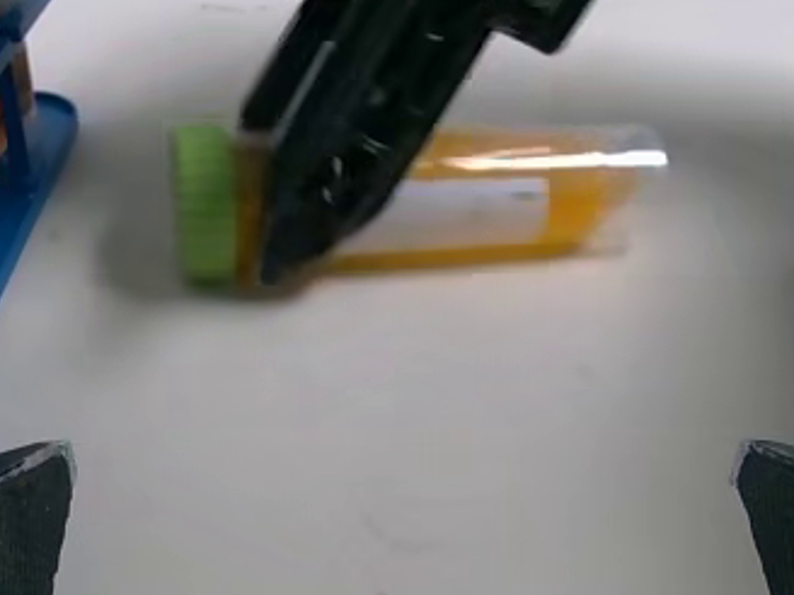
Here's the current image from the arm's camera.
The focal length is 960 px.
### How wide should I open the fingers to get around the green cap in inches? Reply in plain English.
The green cap measures 0.5 in across.

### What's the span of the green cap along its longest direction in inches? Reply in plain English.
From one end to the other, the green cap is roughly 1.4 in.

